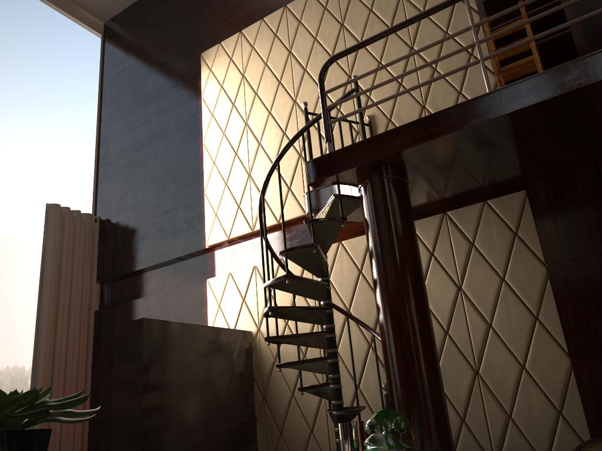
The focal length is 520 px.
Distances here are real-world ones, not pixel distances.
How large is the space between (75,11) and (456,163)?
6100 mm

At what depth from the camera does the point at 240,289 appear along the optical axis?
4841mm

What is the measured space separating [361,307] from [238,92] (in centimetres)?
274

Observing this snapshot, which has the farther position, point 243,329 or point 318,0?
point 318,0

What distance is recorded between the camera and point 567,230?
343cm

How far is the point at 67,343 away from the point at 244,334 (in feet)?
7.55

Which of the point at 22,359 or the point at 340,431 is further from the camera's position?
the point at 22,359

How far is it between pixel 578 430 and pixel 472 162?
1.74m

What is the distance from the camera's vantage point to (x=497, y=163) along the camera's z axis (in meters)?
3.34

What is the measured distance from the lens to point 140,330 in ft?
12.0

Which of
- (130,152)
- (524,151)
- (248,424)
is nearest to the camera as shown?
(524,151)

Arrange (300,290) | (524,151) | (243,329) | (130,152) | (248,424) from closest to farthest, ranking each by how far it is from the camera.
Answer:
(524,151) < (300,290) < (248,424) < (243,329) < (130,152)

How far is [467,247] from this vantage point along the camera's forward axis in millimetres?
3771

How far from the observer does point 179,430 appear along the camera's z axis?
145 inches

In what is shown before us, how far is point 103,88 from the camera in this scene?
23.2 feet

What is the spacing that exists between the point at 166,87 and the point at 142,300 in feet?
8.45

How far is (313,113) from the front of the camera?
4.23 m

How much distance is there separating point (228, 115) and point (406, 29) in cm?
202

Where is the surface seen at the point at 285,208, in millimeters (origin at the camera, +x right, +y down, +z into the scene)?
(-143, -159, 4784)

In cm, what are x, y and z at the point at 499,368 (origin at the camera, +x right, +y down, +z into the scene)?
(131, 95, 345)

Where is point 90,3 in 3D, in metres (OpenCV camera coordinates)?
(-2.87, -3.04, 7.13)

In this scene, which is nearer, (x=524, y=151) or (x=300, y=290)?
(x=524, y=151)

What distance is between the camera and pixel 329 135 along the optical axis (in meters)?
3.44
